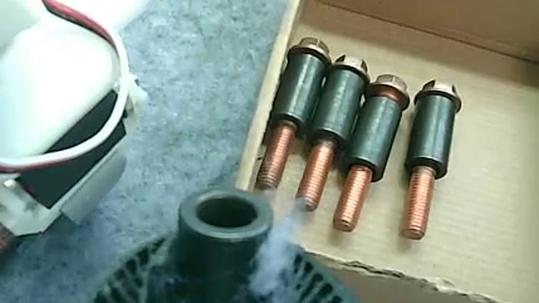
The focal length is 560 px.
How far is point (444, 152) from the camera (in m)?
0.240
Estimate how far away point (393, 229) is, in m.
0.237
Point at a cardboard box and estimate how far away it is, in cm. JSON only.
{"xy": [523, 264], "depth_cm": 23.7}
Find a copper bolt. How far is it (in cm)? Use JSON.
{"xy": [422, 176], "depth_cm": 23.8}
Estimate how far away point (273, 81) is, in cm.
20.1
